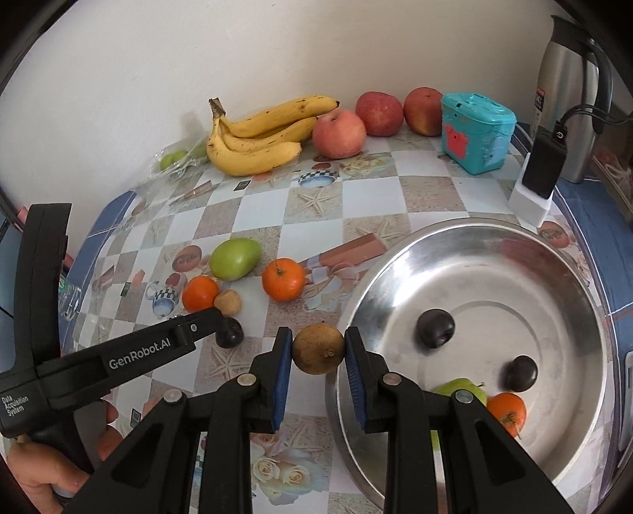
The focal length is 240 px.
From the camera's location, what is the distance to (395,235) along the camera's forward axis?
21.7 cm

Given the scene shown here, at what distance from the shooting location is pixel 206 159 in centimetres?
39.5

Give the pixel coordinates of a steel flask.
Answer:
(574, 99)

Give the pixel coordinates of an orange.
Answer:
(506, 411)

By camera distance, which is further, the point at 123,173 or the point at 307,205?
the point at 123,173

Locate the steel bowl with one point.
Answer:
(562, 285)

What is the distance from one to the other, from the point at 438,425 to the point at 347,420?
7.6 centimetres

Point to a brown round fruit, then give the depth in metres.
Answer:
(319, 349), 0.109 metres

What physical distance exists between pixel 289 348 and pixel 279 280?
91mm

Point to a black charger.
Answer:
(544,164)

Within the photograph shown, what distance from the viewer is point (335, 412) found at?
0.415 feet

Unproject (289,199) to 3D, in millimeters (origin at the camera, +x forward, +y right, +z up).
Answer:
(279, -30, 86)

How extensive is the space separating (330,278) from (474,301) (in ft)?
0.42

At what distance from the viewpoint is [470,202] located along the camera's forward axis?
0.22 meters

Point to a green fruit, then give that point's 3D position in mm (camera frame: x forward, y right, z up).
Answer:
(463, 382), at (118, 91, -68)

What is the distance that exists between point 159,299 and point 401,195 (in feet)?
1.03

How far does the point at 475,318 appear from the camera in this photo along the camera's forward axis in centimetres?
16.0

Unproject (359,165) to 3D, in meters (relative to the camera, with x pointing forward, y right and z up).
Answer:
(0.286, 0.056, 0.137)

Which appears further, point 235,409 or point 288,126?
point 288,126

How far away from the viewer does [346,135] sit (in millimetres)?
264

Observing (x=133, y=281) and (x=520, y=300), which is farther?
(x=133, y=281)

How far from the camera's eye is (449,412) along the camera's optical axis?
64 mm

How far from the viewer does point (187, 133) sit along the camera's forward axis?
1.349 feet
